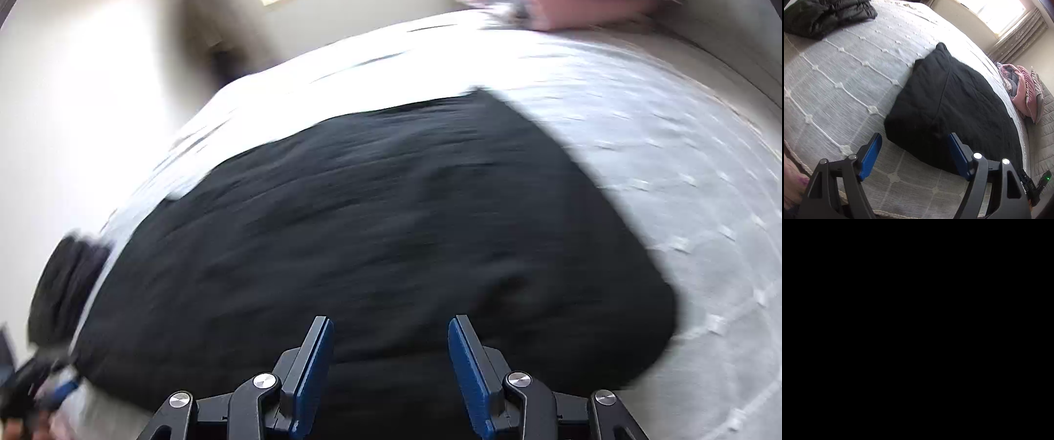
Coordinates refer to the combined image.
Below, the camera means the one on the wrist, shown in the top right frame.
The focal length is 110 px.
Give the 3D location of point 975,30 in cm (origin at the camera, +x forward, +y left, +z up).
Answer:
(163.1, -122.0, 163.8)

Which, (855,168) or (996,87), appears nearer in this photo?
(855,168)

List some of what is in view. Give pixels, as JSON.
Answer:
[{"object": "bedspread", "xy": [839, 80]}]

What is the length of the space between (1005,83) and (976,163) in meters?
1.258

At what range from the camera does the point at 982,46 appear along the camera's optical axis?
71.43 inches

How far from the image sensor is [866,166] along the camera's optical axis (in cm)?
6.9

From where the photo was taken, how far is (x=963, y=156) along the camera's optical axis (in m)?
0.077

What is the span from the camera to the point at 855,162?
0.215 ft

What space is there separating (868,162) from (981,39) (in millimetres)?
2651

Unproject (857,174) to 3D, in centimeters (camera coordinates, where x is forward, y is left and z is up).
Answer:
(5.8, 4.2, -4.5)

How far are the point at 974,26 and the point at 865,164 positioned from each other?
2612 millimetres

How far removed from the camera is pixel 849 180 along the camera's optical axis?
0.049m

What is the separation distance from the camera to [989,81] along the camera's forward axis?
1.699ft

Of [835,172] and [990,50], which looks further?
[990,50]

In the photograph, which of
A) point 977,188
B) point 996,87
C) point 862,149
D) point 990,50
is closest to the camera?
point 977,188

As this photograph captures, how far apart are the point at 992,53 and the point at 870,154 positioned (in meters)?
2.577

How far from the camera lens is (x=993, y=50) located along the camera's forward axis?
1.658 meters

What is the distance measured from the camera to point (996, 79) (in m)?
0.720
